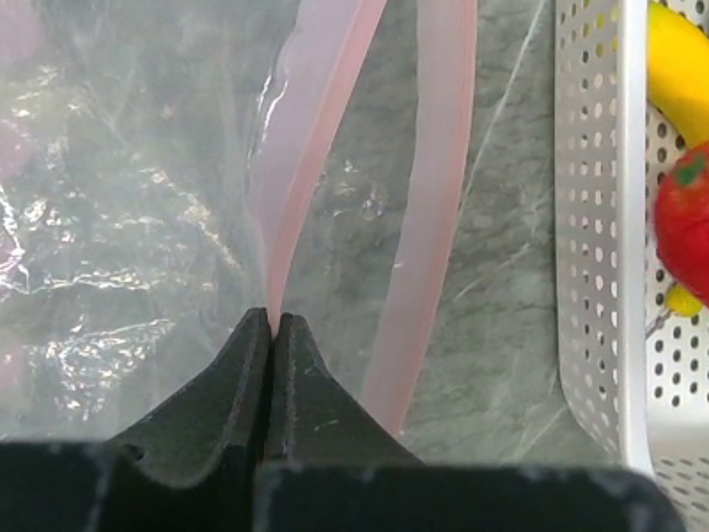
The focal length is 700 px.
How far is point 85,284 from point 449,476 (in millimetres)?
275

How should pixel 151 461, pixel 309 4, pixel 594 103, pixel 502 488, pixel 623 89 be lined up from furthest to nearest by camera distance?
pixel 309 4, pixel 594 103, pixel 623 89, pixel 151 461, pixel 502 488

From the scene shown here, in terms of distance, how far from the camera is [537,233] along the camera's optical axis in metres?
0.34

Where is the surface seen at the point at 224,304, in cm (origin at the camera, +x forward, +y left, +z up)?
(30.0, 5.7, -1.6)

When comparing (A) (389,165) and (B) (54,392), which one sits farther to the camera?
(A) (389,165)

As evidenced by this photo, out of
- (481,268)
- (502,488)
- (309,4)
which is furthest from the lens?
(481,268)

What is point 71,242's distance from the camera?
0.913ft

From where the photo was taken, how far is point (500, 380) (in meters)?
0.34

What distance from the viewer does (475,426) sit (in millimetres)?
343

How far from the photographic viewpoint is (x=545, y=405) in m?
0.35

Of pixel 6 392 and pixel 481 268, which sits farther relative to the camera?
pixel 481 268

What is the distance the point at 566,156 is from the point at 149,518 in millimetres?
291

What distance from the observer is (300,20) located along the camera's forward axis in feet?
0.97

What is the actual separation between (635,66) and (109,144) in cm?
20.2

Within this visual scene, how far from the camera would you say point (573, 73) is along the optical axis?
0.972ft

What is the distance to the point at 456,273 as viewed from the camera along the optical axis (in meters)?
0.33

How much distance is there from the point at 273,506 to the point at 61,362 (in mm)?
279

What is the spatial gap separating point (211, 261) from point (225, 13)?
105 mm

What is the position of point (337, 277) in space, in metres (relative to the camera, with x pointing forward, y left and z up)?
(0.313, 0.008, -0.005)

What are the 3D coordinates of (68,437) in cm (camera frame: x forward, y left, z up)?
(28.7, 12.1, -7.2)

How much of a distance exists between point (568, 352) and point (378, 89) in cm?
14.7

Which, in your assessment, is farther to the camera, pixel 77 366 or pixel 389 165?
pixel 389 165

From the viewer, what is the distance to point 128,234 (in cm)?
28.4
